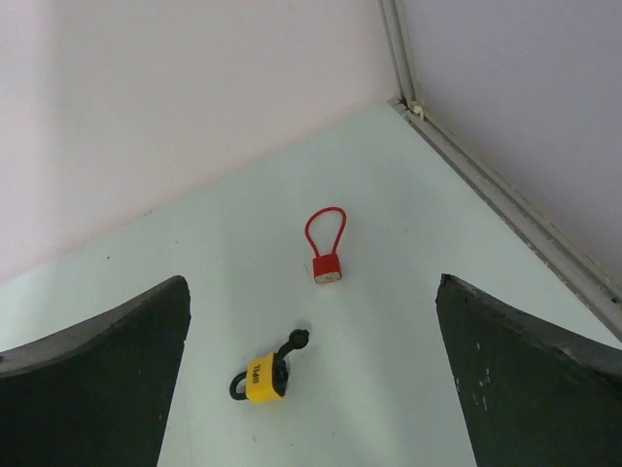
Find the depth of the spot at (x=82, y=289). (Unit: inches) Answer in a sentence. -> Seen from the camera, the spot at (x=82, y=289) lies at a depth of 27 in.
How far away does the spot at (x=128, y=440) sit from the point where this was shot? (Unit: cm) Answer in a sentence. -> The spot at (x=128, y=440) appears at a camera distance of 10 cm.
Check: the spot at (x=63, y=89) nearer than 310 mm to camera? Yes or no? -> no
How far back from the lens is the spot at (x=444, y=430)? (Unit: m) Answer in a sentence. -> The range from the camera to the spot at (x=444, y=430) is 0.37 m.
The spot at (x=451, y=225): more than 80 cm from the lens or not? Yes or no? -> no
